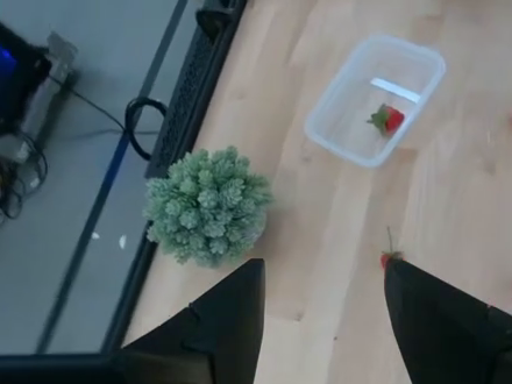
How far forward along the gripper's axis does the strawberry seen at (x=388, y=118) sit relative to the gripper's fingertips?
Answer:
It's 15.8 inches.
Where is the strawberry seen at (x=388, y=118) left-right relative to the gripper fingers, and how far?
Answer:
Best guess: 4.3 inches right.
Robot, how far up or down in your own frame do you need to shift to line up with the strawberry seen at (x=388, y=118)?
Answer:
Shift 0.2 inches up to line up.
